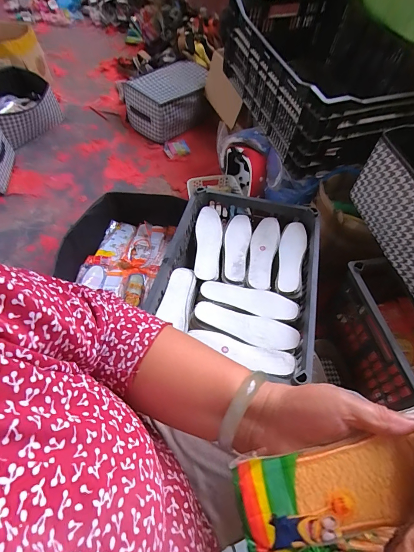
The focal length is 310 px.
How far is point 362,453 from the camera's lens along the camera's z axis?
0.23m

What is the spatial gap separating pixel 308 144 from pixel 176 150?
30.41 inches

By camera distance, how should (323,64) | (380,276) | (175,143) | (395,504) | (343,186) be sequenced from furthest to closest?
(175,143) > (323,64) > (343,186) > (380,276) > (395,504)

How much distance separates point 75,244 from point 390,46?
3.620 feet

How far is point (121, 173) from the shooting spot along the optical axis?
134.9cm

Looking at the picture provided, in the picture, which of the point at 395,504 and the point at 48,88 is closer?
the point at 395,504

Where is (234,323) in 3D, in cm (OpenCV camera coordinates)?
(6.0, 10.4, 67.5)

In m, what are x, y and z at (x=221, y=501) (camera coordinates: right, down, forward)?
(0.016, 0.252, 0.343)

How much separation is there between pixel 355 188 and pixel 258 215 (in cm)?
24.9

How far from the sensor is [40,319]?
0.21m

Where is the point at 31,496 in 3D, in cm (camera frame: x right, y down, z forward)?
(-8.4, 10.6, 14.7)

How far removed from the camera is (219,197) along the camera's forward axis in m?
0.87

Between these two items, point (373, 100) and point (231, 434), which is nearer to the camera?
point (231, 434)

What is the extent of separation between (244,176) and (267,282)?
630 mm

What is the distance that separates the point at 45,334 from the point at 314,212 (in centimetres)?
73.8

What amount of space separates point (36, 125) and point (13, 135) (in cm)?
13.8

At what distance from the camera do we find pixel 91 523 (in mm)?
163

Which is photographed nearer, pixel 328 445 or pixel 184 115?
pixel 328 445

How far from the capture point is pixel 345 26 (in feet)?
3.48

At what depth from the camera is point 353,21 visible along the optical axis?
1048 millimetres

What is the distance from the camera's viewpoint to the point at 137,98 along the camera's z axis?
1.37 meters

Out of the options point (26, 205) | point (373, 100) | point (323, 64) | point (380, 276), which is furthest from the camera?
point (26, 205)

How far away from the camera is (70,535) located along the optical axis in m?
0.15
